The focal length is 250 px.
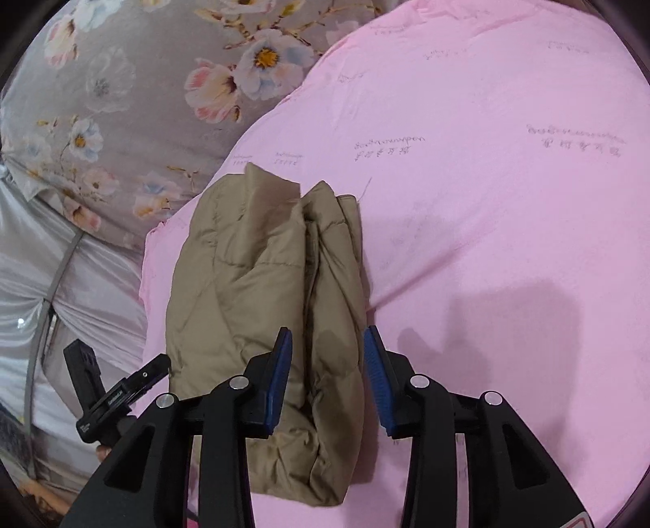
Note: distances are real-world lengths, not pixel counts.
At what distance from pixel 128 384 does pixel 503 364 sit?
31.9cm

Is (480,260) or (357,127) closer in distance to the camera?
(480,260)

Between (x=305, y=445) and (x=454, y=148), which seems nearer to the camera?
(x=305, y=445)

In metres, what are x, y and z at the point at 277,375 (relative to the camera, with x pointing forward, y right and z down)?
(0.085, -0.018, 0.037)

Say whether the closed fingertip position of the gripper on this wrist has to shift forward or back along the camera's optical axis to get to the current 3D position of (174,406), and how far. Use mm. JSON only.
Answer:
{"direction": "back", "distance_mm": 69}

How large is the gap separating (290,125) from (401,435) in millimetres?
562

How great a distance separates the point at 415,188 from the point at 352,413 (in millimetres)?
188

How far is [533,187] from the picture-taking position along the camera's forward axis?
0.130 meters

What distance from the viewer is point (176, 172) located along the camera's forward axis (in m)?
0.695

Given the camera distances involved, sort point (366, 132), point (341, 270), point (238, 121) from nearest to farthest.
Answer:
1. point (341, 270)
2. point (366, 132)
3. point (238, 121)

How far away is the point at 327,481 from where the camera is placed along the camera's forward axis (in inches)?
4.61

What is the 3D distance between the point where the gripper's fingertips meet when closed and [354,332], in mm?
38

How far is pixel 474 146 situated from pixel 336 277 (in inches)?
6.80

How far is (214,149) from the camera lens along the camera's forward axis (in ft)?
2.208

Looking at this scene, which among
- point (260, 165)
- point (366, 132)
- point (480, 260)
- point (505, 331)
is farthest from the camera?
point (260, 165)

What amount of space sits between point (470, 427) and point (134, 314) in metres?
1.062

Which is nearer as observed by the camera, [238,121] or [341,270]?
[341,270]

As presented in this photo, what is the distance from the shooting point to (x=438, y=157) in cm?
20.2

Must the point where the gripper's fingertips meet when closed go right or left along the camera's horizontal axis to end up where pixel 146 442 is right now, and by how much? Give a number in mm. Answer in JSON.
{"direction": "left", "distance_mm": 54}

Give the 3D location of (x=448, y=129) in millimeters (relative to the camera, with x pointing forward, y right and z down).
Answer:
(206, 125, -147)

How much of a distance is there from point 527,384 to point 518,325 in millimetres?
36

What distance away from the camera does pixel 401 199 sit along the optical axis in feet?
0.701

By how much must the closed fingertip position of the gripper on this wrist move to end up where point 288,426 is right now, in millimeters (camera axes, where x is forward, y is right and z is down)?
(5, -25, 59)

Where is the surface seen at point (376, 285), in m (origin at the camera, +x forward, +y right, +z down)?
(0.197, 0.040, 0.010)

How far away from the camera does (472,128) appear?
18.6cm

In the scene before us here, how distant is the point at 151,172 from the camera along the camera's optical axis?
65.3cm

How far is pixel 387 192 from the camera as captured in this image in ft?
0.752
